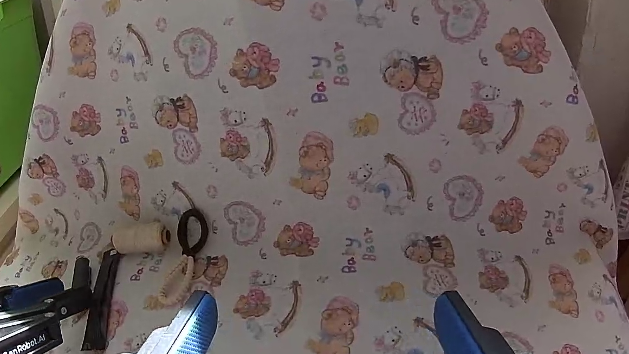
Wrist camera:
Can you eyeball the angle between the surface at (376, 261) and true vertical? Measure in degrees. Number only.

90

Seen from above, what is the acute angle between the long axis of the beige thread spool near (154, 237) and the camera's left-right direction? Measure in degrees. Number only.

4

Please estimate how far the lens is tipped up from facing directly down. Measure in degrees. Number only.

54

